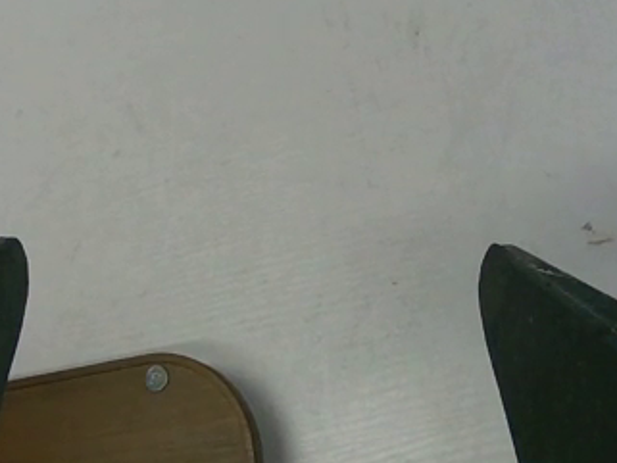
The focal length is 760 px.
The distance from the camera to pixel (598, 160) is 0.35 metres.
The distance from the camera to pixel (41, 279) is 0.41 metres.
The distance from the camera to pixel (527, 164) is 0.36 metres.
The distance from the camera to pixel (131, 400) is 0.34 metres.
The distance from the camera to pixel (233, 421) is 0.33 metres.
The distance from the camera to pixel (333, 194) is 0.38 metres.
